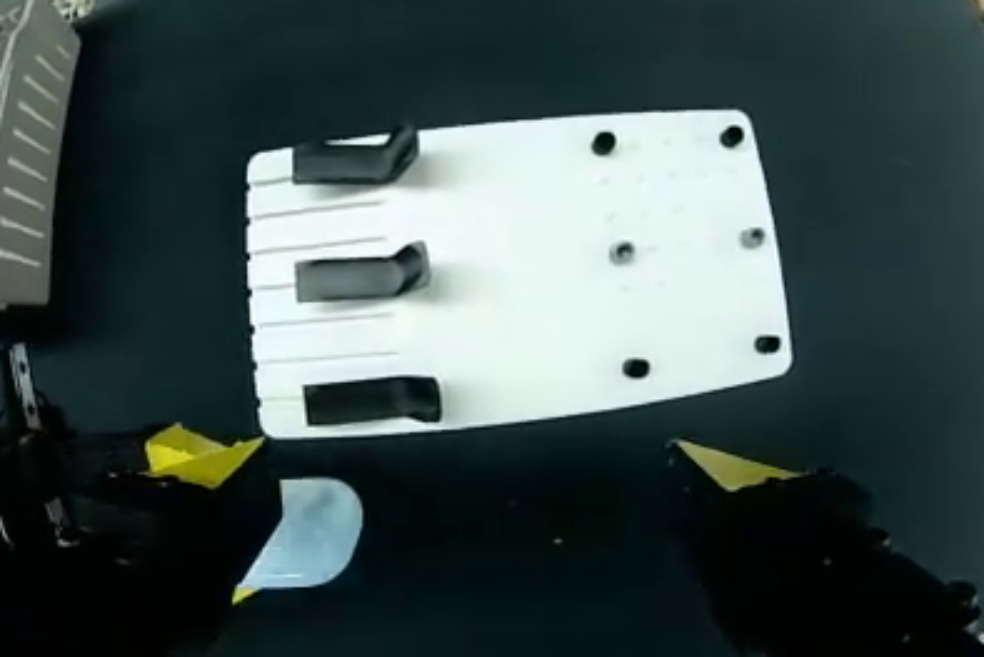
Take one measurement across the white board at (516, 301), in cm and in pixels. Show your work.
True size ≈ 15.8 cm
Opposite edges: (497, 125), (530, 421)
Size in pixels = √((530 − 497)² + (421 − 125)²) = 298 px
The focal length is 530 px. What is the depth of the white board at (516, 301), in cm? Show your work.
Distance = focal length × true size ÷ size in pixels = 530 × 15.8 ÷ 298 = 28.1 cm
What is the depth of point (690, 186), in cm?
27.6
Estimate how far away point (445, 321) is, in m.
0.267
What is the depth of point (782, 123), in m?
0.290
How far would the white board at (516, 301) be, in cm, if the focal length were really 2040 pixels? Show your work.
Distance = focal length × true size ÷ size in pixels = 2040 × 15.8 ÷ 298 = 108.2 cm
